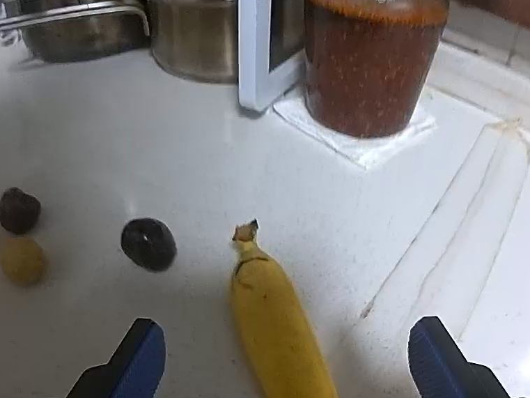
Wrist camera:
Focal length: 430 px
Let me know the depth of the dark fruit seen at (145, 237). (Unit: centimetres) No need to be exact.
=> about 21 centimetres
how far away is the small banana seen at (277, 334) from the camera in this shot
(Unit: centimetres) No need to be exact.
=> about 17 centimetres
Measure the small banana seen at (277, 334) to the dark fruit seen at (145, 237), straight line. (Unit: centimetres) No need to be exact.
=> about 8 centimetres
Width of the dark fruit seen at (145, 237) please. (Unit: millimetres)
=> about 31 millimetres
